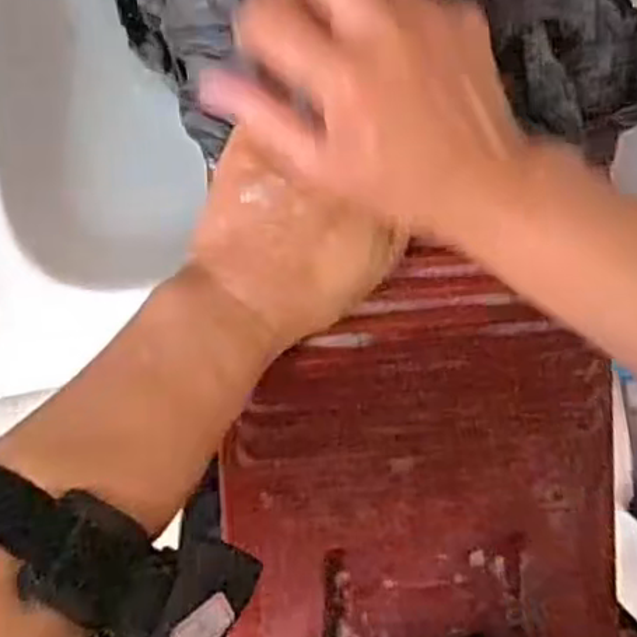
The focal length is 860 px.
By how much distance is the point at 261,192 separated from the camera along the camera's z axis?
373mm

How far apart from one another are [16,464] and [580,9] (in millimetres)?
308

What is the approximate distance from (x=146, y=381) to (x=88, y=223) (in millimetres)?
180

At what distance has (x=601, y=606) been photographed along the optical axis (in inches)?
19.39

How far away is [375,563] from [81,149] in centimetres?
28.0

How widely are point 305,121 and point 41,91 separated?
0.224 m

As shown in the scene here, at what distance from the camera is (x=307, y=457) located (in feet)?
1.460

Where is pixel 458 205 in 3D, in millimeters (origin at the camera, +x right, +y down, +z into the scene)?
(56, -46, 338)

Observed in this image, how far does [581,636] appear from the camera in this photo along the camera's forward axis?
48.7 centimetres

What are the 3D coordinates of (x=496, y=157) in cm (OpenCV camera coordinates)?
(7.1, -6.5, 33.7)

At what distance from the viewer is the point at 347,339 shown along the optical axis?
0.434m

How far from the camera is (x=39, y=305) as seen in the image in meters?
0.451

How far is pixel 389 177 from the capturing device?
0.330m

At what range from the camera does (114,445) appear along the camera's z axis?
32.9cm

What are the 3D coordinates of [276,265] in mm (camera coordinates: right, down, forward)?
(-18, -25, 370)

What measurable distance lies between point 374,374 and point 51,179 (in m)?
0.213

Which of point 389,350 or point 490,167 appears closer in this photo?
point 490,167

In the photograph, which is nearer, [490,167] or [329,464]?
[490,167]

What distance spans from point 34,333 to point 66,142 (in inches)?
4.58

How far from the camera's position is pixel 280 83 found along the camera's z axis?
329 mm
